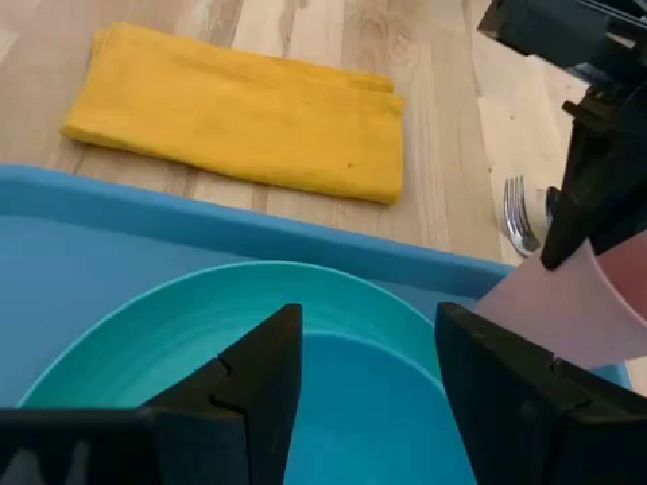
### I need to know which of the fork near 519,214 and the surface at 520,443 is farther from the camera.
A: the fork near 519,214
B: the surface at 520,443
A

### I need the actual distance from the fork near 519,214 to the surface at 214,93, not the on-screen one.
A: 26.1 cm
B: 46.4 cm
A

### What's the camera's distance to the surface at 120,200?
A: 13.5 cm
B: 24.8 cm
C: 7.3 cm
B

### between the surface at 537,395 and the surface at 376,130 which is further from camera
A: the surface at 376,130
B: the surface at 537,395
A

